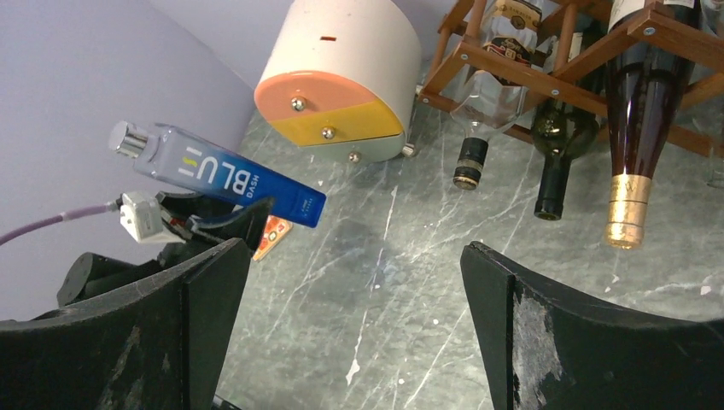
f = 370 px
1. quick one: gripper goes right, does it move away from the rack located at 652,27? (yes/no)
No.
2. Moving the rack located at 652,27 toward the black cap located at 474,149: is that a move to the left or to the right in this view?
Left.
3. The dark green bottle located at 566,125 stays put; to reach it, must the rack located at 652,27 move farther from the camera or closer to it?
Farther.
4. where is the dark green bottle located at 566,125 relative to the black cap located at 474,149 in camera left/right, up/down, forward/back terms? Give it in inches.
Right 4.4 inches, then up 1.2 inches, then forward 0.6 inches.
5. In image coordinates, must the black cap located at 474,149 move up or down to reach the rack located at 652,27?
Up.
